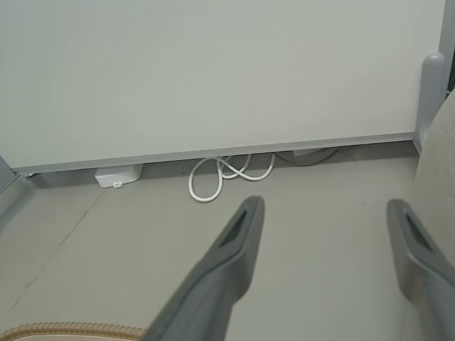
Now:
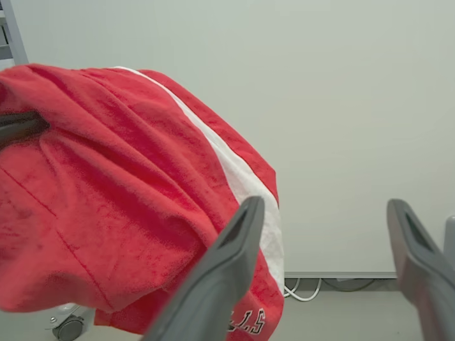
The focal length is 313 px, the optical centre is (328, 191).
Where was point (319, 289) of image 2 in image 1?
[273, 166]
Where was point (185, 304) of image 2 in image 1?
on the gripper
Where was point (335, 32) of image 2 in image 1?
out of view
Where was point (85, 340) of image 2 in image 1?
out of view
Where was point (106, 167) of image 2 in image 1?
out of view
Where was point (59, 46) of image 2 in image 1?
out of view
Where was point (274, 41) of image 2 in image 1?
out of view
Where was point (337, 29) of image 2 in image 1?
out of view
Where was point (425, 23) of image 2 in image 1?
out of view
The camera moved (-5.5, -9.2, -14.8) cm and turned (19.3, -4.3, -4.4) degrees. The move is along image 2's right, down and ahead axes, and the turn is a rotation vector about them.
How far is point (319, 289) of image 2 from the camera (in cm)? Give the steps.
Match in image 1: (273, 166)
Lens distortion: small
Without the rotation = (273, 166) rotated by (-19.3, 4.3, 4.4) degrees = (294, 270)
Parallax in x = 294 - 319 = -25 px
Pixels from centre = 294 - 328 = -34 px
Depth = (focal length * move right - pixels from centre * move ahead) / parallax = (313 * (-5.5) - (-34) * (-14.8)) / (-25) = (-1721.5 - 503.2) / (-25) = -2224.7 / (-25) = 89.0 cm
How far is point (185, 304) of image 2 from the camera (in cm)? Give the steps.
Match in image 1: it moves with the camera, so can't triangulate
Estimated depth ~ 6.8 cm
